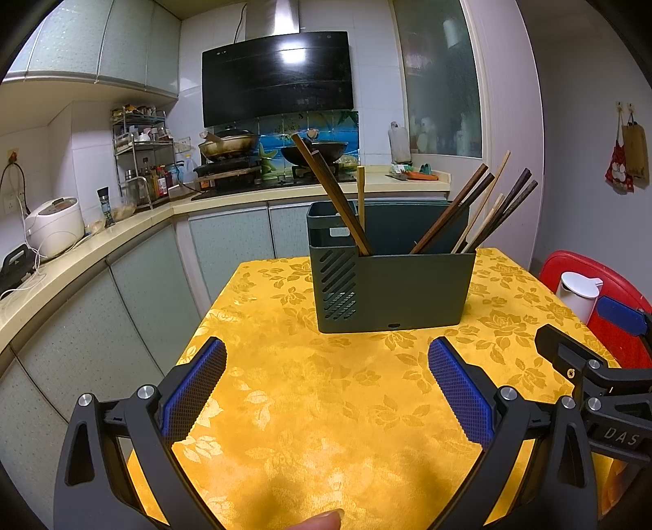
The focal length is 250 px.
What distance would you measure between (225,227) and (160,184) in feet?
1.930

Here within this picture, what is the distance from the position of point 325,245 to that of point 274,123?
1.334 m

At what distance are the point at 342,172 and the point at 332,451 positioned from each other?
54.94 inches

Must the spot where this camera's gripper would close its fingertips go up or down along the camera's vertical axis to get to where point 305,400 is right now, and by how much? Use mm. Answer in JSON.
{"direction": "down", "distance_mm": 103}

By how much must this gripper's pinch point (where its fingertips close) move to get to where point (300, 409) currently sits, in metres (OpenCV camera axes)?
(-0.026, 0.109, 0.102)

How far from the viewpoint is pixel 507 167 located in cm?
64.1

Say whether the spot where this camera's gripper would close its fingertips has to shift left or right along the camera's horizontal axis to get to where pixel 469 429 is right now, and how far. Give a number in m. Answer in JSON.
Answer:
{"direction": "right", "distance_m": 0.046}

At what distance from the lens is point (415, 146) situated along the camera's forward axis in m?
1.252

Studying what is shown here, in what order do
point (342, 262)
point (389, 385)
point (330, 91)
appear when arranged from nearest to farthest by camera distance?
1. point (389, 385)
2. point (342, 262)
3. point (330, 91)

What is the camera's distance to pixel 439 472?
0.148 m

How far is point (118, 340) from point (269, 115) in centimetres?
125.9

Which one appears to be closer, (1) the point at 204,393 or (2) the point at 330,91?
(1) the point at 204,393

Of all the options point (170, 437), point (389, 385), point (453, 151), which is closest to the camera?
point (170, 437)

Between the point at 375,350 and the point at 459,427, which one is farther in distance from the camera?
the point at 375,350

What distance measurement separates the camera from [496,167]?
2.113ft

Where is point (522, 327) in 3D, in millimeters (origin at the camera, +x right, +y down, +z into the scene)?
(304, 87, 292)

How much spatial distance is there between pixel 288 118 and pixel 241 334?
1.360 metres

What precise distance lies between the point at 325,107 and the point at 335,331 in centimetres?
126.0

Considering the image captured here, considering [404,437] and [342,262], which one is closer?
[404,437]

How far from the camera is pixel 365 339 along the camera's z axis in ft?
1.068

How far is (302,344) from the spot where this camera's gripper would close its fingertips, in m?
0.207

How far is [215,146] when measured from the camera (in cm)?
98.7

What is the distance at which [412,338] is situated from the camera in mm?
316

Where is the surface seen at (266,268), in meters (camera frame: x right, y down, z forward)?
(-0.129, -0.007, 0.545)

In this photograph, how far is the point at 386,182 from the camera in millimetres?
945

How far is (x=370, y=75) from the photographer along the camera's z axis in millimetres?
1163

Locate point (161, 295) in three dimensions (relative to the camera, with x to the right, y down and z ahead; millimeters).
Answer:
(-650, 98, 842)
